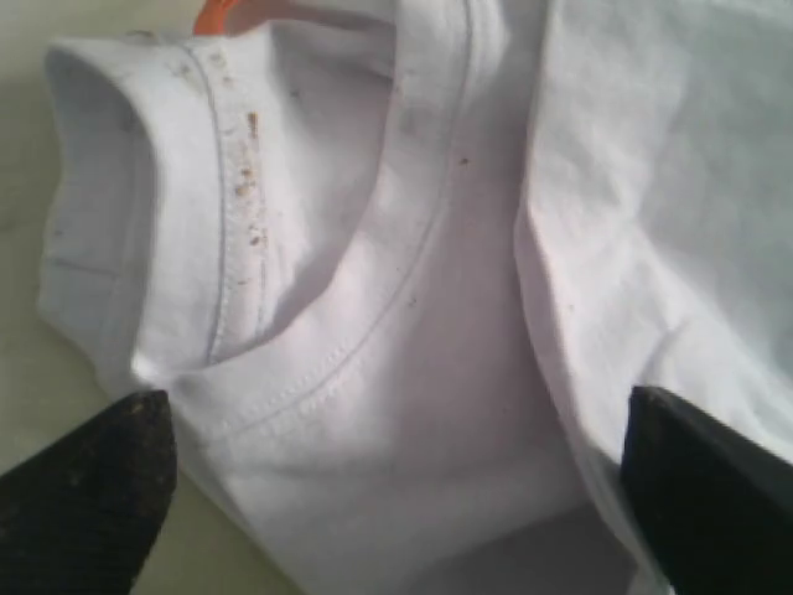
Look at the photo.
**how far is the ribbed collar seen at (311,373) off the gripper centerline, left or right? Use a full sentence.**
Laterally, the ribbed collar seen at (311,373) lies away from the gripper tips by 1.7cm to the left.

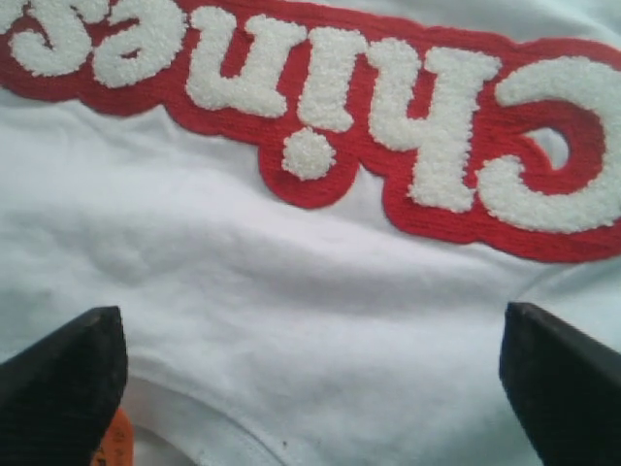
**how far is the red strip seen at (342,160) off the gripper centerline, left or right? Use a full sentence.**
Laterally, the red strip seen at (342,160) lies away from the gripper tips by 1.1cm to the right.

